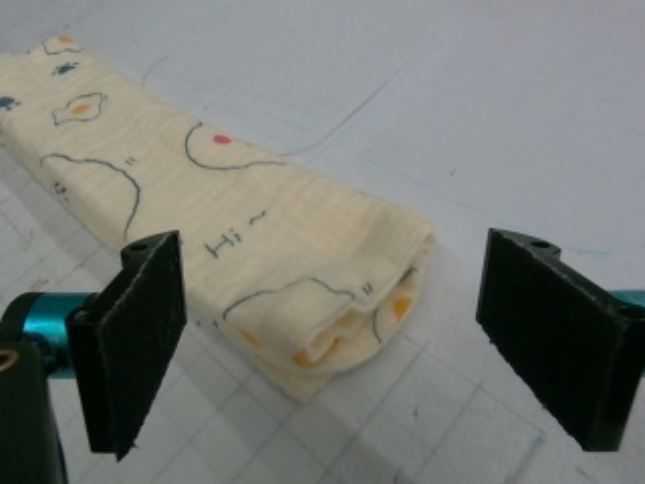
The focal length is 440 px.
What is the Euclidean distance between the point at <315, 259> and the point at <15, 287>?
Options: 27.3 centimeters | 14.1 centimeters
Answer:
14.1 centimeters
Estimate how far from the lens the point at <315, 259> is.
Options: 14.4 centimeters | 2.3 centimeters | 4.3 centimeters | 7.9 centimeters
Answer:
14.4 centimeters
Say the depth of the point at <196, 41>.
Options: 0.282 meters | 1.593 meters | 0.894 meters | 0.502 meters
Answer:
0.282 meters
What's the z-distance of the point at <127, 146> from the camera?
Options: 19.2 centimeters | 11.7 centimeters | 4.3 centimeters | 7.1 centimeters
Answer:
19.2 centimeters
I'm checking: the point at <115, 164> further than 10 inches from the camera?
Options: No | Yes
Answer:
No
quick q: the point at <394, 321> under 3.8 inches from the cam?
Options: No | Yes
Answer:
No
